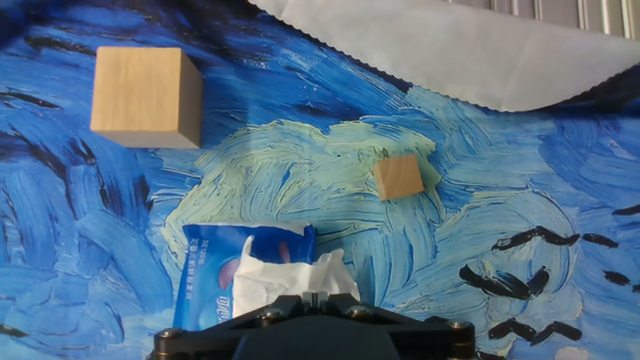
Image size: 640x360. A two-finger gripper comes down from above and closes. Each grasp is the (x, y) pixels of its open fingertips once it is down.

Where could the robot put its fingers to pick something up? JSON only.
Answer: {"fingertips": [[362, 186], [426, 173]]}

